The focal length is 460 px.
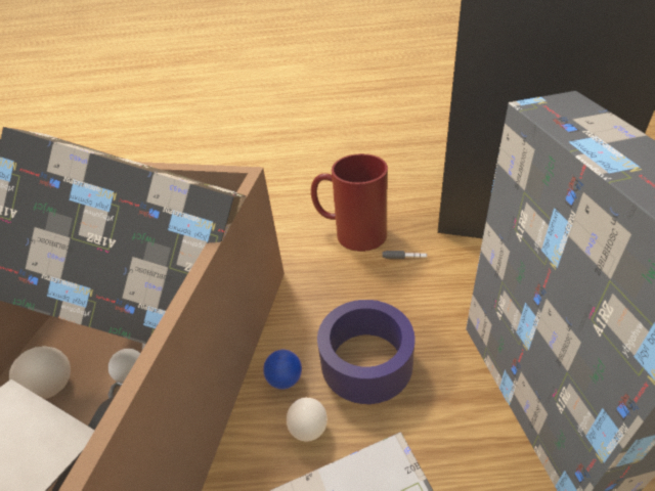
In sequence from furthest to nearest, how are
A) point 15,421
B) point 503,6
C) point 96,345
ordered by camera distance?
1. point 96,345
2. point 503,6
3. point 15,421

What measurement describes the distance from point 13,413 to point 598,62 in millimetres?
650

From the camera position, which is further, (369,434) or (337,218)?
(337,218)

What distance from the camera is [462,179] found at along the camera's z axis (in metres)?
0.60

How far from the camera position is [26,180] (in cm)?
42.4

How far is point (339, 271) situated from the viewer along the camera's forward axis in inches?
24.71

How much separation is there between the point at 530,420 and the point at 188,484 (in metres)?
0.31

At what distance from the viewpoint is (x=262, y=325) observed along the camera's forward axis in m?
0.56

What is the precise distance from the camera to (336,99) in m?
1.04

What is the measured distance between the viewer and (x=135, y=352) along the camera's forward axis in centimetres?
51.1

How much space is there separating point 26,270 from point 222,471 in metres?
0.27

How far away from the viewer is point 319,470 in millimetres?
331

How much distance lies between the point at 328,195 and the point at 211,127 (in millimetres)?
377

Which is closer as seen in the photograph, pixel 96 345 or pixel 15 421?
pixel 15 421

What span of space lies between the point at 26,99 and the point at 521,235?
4.253 feet

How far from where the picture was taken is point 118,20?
171.2cm

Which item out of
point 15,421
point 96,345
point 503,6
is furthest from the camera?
point 96,345

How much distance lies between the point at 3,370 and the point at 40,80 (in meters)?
1.06

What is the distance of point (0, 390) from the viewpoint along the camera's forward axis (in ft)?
1.38

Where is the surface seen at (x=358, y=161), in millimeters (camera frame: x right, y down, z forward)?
(43, -117, 638)

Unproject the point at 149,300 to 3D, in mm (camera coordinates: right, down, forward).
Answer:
(-168, 52, 435)

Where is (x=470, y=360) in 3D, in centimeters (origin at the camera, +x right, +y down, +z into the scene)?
(15.7, 12.7, 50.7)

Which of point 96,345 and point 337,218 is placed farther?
point 337,218
